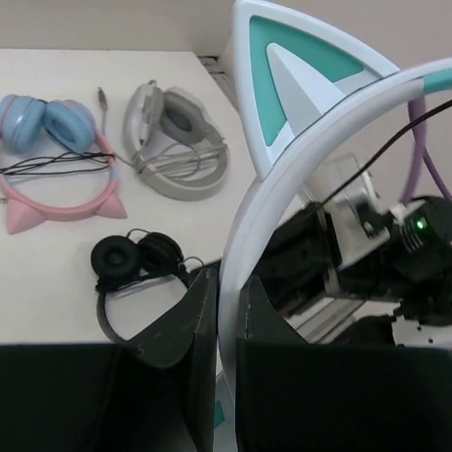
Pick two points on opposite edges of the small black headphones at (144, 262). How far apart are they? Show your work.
True size ≈ 13.8 cm
Opposite edges: (97, 307), (171, 239)
Apparent size = √((171 - 97)² + (307 - 239)²) = 100 px
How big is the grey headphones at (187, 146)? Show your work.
True size ≈ 20.3 cm
Opposite edges: (123, 128), (227, 158)
Apparent size = √((227 - 123)² + (158 - 128)²) = 108 px
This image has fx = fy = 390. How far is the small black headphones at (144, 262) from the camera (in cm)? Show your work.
Distance = focal length · true size / apparent size = 390 · 13.8 / 100 = 53.8 cm
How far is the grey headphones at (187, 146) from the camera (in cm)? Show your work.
Distance = focal length · true size / apparent size = 390 · 20.3 / 108 = 73.3 cm
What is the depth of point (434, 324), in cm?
37.6
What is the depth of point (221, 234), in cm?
70.6
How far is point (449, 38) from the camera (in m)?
0.646
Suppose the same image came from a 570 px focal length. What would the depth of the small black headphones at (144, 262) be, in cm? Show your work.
Distance = focal length · true size / apparent size = 570 · 13.8 / 100 = 78.7 cm
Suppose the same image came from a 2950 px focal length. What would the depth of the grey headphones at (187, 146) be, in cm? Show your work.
Distance = focal length · true size / apparent size = 2950 · 20.3 / 108 = 554.5 cm
